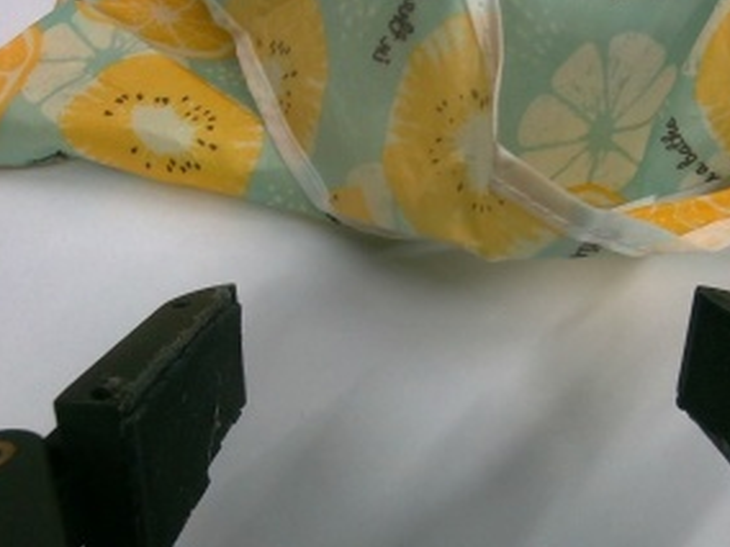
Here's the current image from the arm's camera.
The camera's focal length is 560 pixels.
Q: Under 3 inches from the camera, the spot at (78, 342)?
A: no
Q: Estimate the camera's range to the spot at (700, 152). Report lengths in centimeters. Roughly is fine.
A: Estimated at 14 centimeters.
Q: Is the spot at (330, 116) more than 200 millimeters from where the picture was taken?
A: no
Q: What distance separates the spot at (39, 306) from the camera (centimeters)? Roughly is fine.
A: The camera is 14 centimeters from the spot at (39, 306).
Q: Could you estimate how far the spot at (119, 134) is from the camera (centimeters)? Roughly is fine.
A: It's roughly 14 centimeters from the lens.
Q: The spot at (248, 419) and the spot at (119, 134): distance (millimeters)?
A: About 76 millimeters.
